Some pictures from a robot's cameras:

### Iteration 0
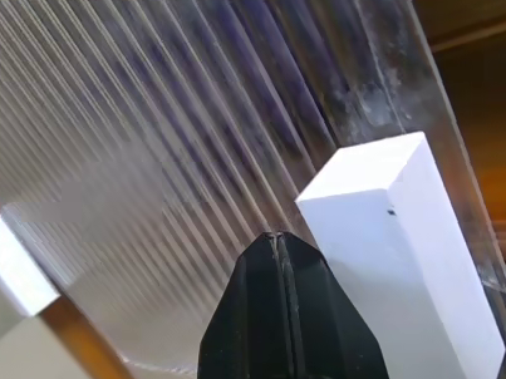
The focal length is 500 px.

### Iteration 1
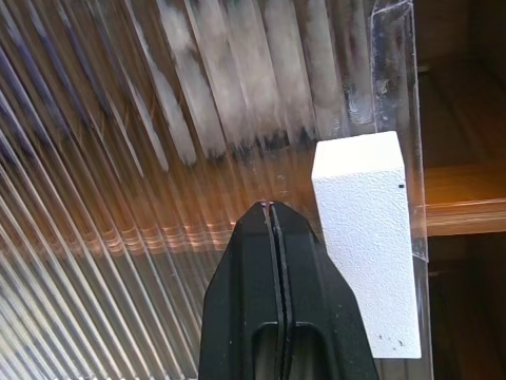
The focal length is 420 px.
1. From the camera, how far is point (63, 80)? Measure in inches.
5.2 inches
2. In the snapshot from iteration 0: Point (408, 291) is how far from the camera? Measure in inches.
3.6 inches
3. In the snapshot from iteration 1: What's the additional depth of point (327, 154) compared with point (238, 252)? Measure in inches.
0.8 inches
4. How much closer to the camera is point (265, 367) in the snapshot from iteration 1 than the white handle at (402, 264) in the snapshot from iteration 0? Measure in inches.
0.8 inches
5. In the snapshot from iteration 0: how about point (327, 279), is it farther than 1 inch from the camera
yes
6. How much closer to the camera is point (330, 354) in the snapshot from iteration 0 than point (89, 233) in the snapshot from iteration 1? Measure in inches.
3.6 inches
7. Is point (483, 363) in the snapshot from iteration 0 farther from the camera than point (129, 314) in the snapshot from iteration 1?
no
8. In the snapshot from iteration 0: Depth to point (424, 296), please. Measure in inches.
3.5 inches
